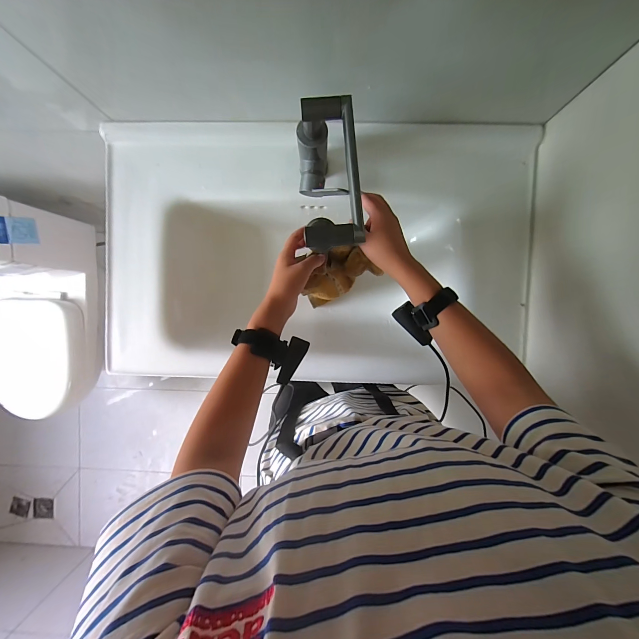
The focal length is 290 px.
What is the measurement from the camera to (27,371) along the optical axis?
43.45 inches

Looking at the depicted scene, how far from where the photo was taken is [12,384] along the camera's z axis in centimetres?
105.3

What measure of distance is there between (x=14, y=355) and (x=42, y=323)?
0.477 feet

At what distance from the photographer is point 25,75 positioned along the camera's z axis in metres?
0.740

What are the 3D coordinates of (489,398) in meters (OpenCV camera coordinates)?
(0.202, 0.094, 0.349)

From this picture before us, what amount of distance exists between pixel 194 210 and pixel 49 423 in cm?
152.2

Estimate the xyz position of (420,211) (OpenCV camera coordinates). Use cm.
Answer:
(21.8, -23.2, 62.9)

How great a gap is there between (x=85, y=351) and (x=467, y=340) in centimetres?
118.4

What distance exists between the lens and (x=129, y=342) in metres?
0.567

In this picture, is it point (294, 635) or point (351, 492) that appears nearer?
point (294, 635)

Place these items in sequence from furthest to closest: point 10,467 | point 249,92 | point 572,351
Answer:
1. point 10,467
2. point 249,92
3. point 572,351

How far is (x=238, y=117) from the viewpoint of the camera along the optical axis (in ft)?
1.763

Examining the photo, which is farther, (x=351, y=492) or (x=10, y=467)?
(x=10, y=467)

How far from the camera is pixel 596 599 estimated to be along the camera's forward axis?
145mm

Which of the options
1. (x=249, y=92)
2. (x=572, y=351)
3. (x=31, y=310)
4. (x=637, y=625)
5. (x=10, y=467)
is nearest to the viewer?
(x=637, y=625)

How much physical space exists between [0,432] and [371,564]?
6.873 feet

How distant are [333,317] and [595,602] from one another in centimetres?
56.8

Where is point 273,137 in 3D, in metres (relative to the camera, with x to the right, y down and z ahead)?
(-0.087, -0.344, 0.554)

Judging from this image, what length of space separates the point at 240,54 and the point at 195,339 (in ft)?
1.650

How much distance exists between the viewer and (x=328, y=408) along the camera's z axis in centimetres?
51.0

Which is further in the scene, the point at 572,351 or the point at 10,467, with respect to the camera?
the point at 10,467

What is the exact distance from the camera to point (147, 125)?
1.750 feet

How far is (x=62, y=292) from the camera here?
0.995m
